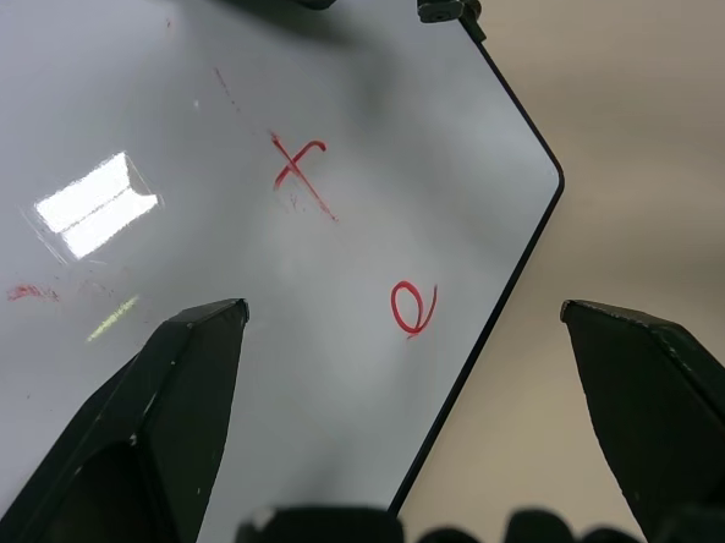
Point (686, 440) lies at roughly 2.6 inches from the camera.
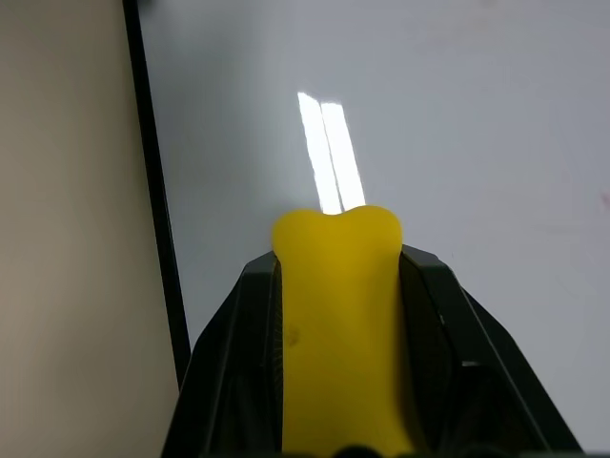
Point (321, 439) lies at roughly 2.9 inches from the camera.
